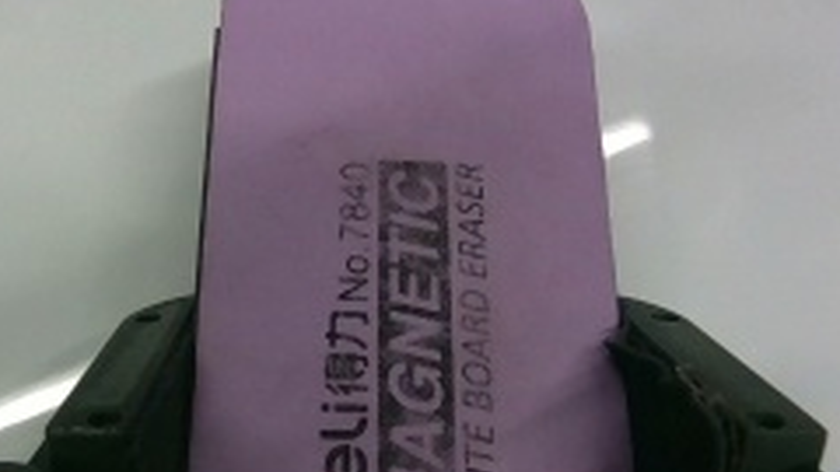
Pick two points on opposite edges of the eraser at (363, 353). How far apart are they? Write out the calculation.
True span ~ 4.4 cm
Edge pixels: (197, 353), (603, 353)
Span in the image = 603 - 197 = 406 px
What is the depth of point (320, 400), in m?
0.080
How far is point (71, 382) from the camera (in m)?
0.119
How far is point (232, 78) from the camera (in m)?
0.092
